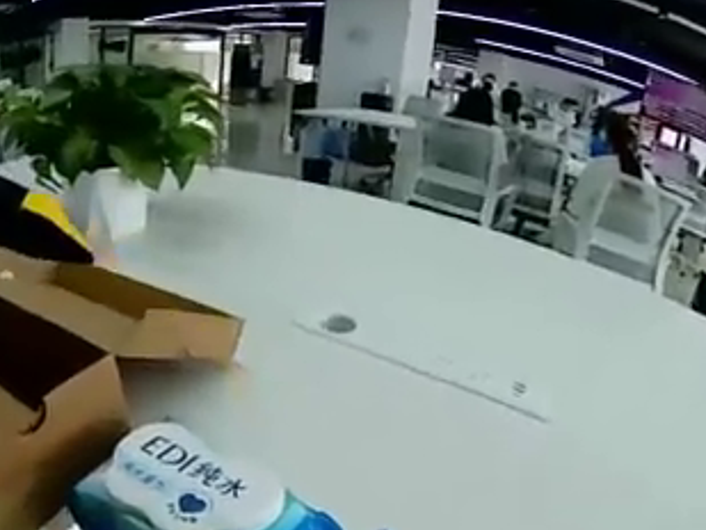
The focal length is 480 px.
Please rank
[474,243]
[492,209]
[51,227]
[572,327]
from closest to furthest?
[51,227]
[572,327]
[474,243]
[492,209]

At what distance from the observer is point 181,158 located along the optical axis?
74.1cm

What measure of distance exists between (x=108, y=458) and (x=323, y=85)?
561.3 cm

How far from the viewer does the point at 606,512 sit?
0.323 metres

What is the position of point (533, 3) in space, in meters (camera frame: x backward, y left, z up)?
(-5.407, -2.374, 3.584)

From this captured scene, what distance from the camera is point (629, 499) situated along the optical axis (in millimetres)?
340

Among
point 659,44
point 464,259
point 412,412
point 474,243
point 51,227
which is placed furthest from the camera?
point 659,44

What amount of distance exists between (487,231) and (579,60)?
20.490ft

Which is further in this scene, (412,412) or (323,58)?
(323,58)

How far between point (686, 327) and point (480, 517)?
2.269ft

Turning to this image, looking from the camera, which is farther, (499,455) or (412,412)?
(412,412)

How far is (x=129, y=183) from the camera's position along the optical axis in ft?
2.354

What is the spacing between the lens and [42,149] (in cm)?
63.3

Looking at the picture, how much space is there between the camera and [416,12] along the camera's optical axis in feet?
16.649

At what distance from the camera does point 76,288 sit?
51.9 centimetres

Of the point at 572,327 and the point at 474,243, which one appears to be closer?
the point at 572,327

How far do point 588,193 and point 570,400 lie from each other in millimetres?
1997

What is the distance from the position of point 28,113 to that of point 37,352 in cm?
48.3

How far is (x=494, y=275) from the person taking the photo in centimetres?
77.0

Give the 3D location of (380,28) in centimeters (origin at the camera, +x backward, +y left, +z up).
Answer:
(-509.0, -35.9, 275.9)

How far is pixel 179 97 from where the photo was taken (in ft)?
2.248

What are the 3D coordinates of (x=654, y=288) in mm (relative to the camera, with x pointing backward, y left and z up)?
(-2016, -1456, -29)

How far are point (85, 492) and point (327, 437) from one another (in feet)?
0.664
